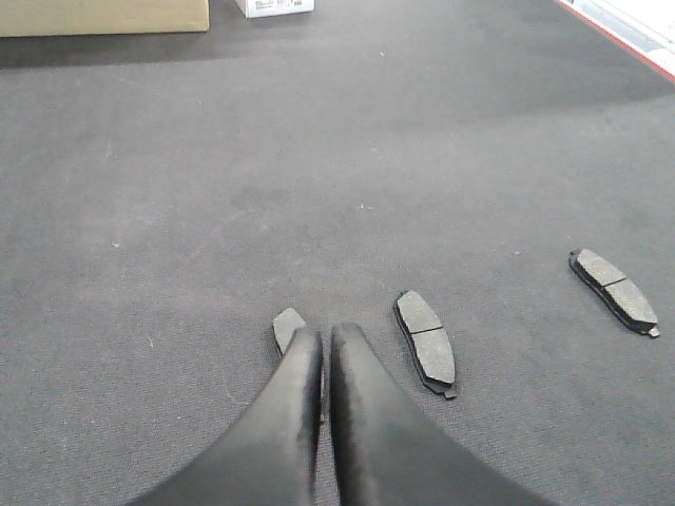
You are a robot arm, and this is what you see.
Relative to the camera, the spot at pixel <631, 477> sits at a depth of 40.1 cm.
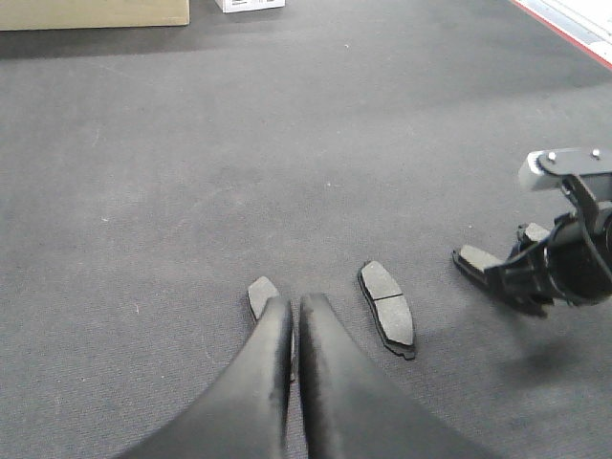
Relative to the camera, the spot at pixel <189, 326> sits at a depth of 45.5 cm.
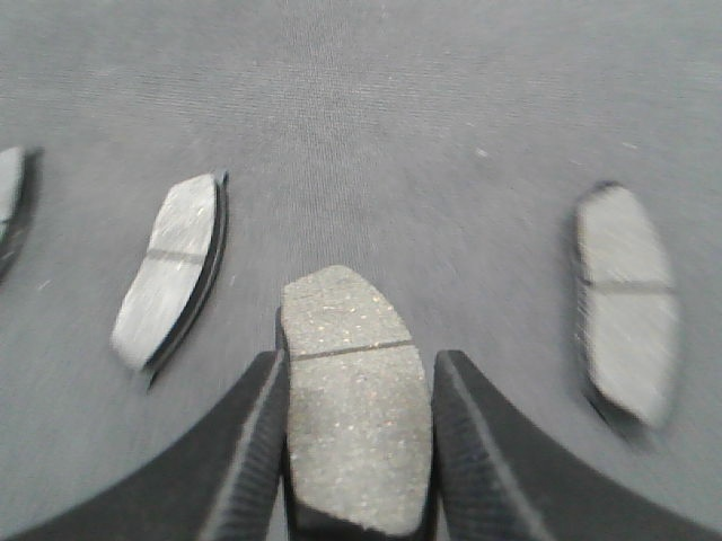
Relative to the camera, the spot at pixel <678, 144> sits at a depth of 28.6 cm.
